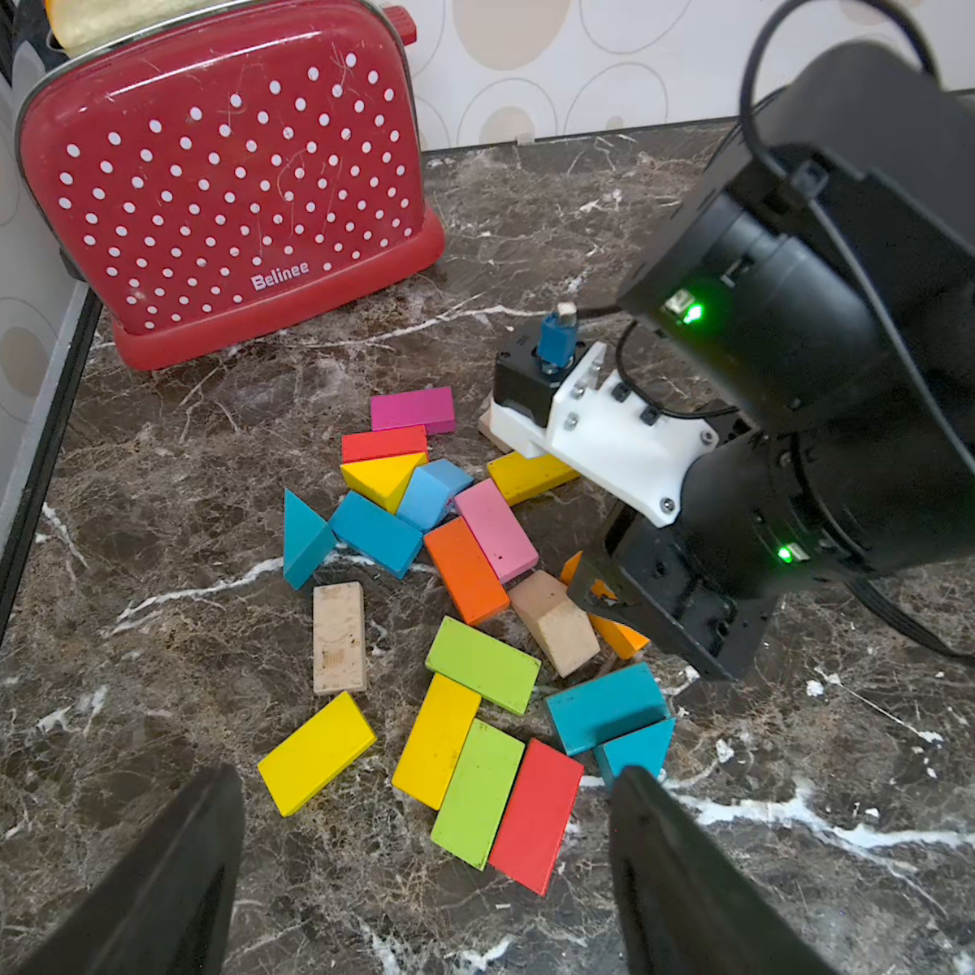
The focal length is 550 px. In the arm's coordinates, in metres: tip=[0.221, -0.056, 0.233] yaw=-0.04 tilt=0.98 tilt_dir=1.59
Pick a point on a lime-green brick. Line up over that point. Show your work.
Lime-green brick: at (476, 793)
Going straight down, the gripper lands at: (451, 803)
Error right in the image ≈ 0.013 m
Error up in the image ≈ 0.005 m
Image right, in the arm's axes = (cos(yaw), sin(yaw)) = (cos(-0.04), sin(-0.04)) = (0.999, -0.040)
Image up, in the arm's axes = (-sin(yaw), cos(yaw)) = (0.040, 0.999)
Move = error right * image right + error up * image up = 0.013 * (0.999, -0.040) + 0.005 * (0.040, 0.999) = (0.013, 0.004) m
Target = tip + move = (0.221, -0.056) + (0.013, 0.004) = (0.234, -0.052) m
Distance to move = sqrt(0.013^2 + 0.004^2) = 0.014 m
Lined up before moving (within 0.02 m)? 0.014 < 0.02, so yes
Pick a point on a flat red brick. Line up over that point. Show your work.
Flat red brick: at (535, 815)
Going straight down, the gripper lands at: (451, 803)
Error right in the image ≈ 0.042 m
Error up in the image ≈ -0.004 m
Image right, in the arm's axes = (cos(yaw), sin(yaw)) = (cos(-0.04), sin(-0.04)) = (0.999, -0.040)
Image up, in the arm's axes = (-sin(yaw), cos(yaw)) = (0.040, 0.999)
Move = error right * image right + error up * image up = 0.042 * (0.999, -0.040) + (-0.004) * (0.040, 0.999) = (0.042, -0.006) m
Target = tip + move = (0.221, -0.056) + (0.042, -0.006) = (0.263, -0.062) m
Distance to move = sqrt(0.042^2 + (-0.006)^2) = 0.042 m
Lined up before moving (within 0.02 m)? 0.042 >= 0.02, so no
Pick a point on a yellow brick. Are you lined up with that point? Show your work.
Yellow brick: at (434, 738)
Going straight down, the gripper lands at: (451, 803)
Error right in the image ≈ -0.009 m
Error up in the image ≈ 0.030 m
Image right, in the arm's axes = (cos(yaw), sin(yaw)) = (cos(-0.04), sin(-0.04)) = (0.999, -0.040)
Image up, in the arm's axes = (-sin(yaw), cos(yaw)) = (0.040, 0.999)
Move = error right * image right + error up * image up = -0.009 * (0.999, -0.040) + 0.030 * (0.040, 0.999) = (-0.008, 0.030) m
Target = tip + move = (0.221, -0.056) + (-0.008, 0.030) = (0.213, -0.026) m
Distance to move = sqrt((-0.008)^2 + 0.030^2) = 0.031 m
Lined up (within 0.02 m)? 0.031 >= 0.02, so no
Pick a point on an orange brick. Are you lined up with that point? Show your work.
Orange brick: at (466, 569)
Going straight down, the gripper lands at: (451, 803)
Error right in the image ≈ 0.012 m
Error up in the image ≈ 0.120 m
Image right, in the arm's axes = (cos(yaw), sin(yaw)) = (cos(-0.04), sin(-0.04)) = (0.999, -0.040)
Image up, in the arm's axes = (-sin(yaw), cos(yaw)) = (0.040, 0.999)
Move = error right * image right + error up * image up = 0.012 * (0.999, -0.040) + 0.120 * (0.040, 0.999) = (0.017, 0.119) m
Target = tip + move = (0.221, -0.056) + (0.017, 0.119) = (0.238, 0.063) m
Distance to move = sqrt(0.017^2 + 0.119^2) = 0.120 m
Lined up (within 0.02 m)? 0.120 >= 0.02, so no
